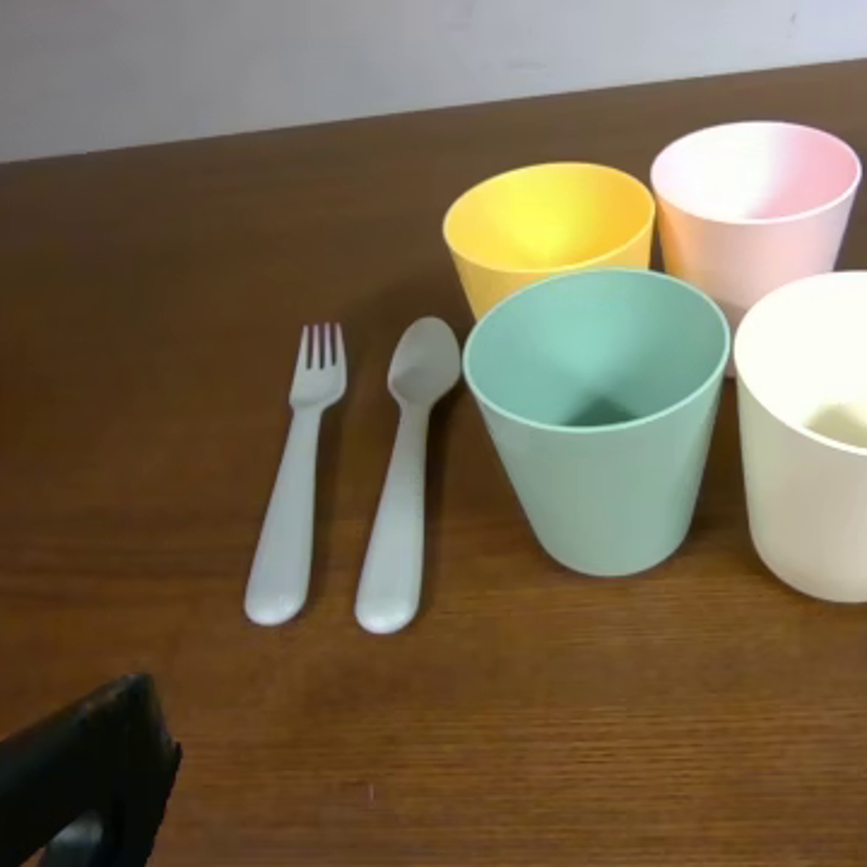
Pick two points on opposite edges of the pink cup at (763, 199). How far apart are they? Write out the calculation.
Real span ~ 8.0 cm
Edges: (665, 258), (849, 148)
Span in the image = sqrt((849 - 665)**2 + (258 - 148)**2) = 214 px
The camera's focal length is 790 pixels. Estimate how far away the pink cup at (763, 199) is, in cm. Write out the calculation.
Depth = focal length * real span / span in the image = 790 * 8.0 / 214 = 29.5 cm
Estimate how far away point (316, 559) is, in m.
0.294
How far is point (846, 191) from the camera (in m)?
0.267
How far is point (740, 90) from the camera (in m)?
0.540
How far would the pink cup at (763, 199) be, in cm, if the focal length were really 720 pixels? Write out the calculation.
Depth = focal length * real span / span in the image = 720 * 8.0 / 214 = 26.9 cm
